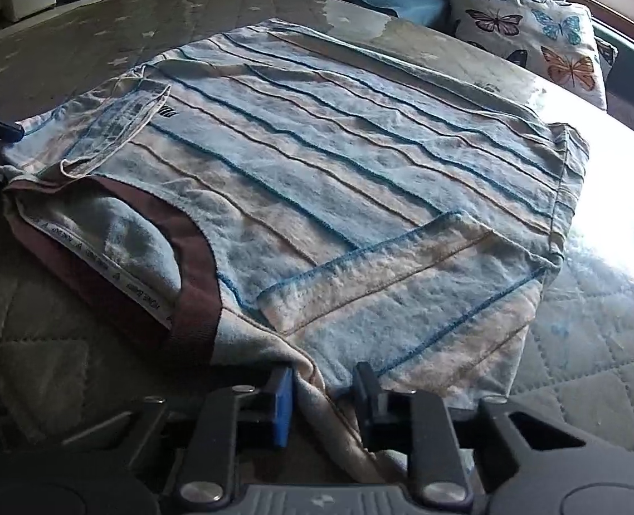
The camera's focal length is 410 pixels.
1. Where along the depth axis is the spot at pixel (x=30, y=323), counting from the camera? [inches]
roughly 6.8 inches
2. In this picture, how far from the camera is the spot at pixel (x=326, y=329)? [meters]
roughly 0.186 meters
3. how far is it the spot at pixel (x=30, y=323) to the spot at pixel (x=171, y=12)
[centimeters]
roughly 55.6 centimeters
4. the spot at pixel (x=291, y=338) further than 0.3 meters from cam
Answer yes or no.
no
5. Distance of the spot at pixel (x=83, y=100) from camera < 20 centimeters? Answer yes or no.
no
